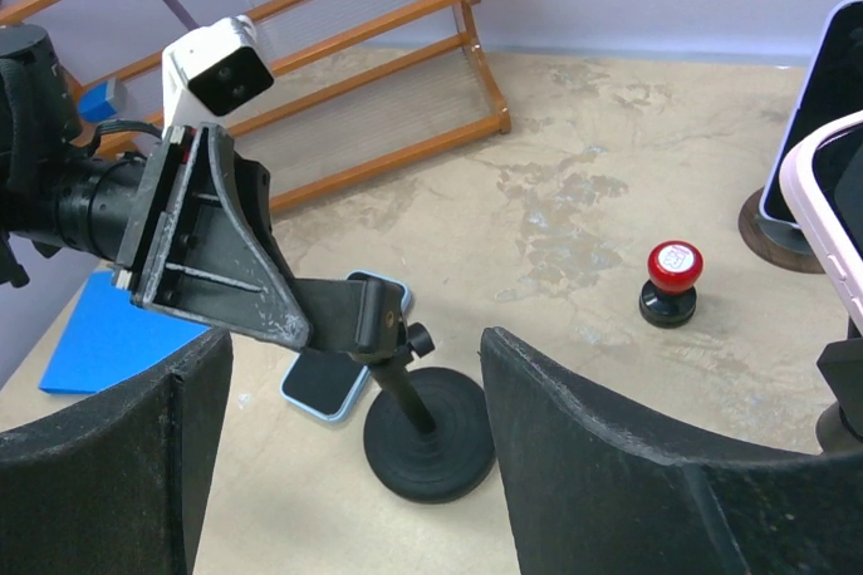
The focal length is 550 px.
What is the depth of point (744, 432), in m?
0.384
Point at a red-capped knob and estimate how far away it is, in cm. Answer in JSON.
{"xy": [675, 260], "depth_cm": 38.9}
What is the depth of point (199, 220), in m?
0.279
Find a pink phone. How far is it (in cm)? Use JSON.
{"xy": [834, 163], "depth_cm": 13.9}
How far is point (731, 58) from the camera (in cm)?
56.7
